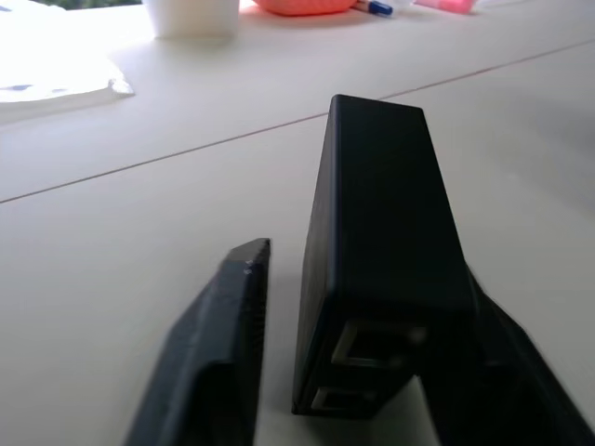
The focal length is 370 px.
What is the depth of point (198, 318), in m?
0.064
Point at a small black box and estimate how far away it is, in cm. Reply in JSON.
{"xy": [387, 287], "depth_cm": 6.1}
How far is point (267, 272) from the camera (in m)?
0.088
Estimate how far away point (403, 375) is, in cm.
7.5
